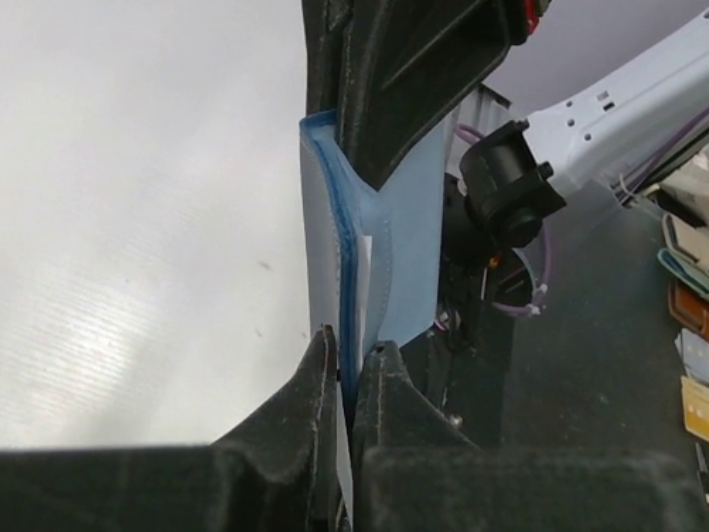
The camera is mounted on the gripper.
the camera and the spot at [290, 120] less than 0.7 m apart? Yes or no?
Yes

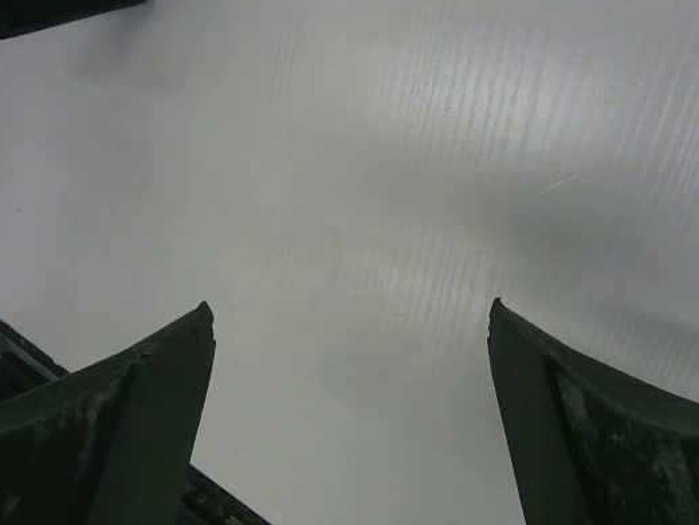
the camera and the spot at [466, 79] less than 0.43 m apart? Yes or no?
Yes

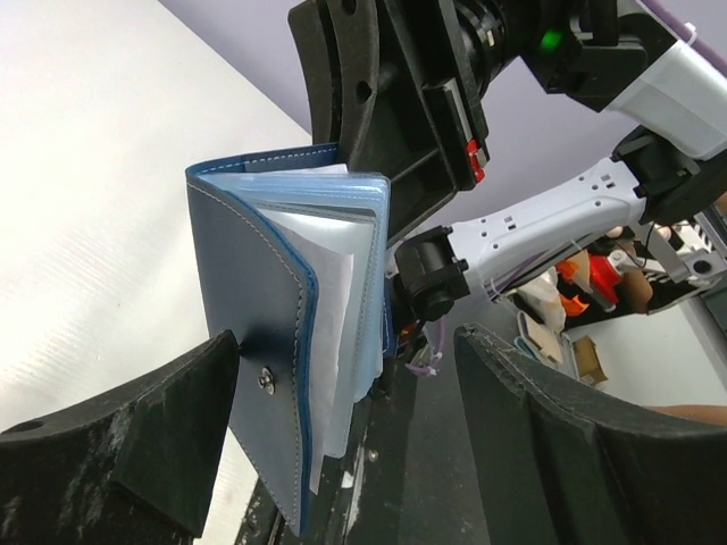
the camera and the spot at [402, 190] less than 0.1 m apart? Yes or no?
No

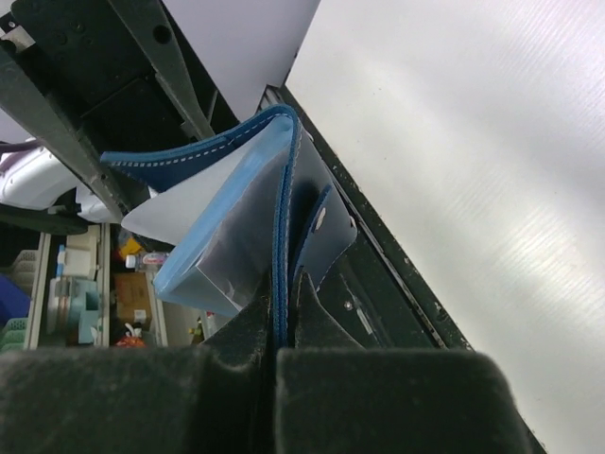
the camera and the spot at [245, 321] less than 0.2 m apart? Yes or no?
Yes

